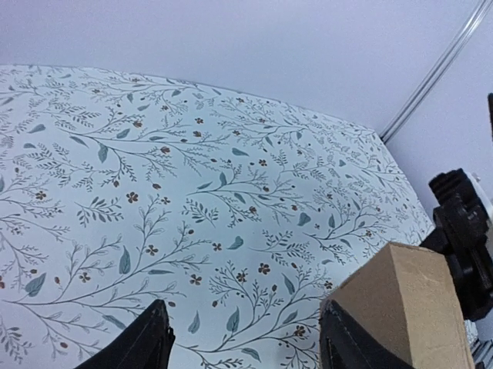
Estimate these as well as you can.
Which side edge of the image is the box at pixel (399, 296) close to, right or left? Right
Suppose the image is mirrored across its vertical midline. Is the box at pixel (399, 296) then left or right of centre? Left
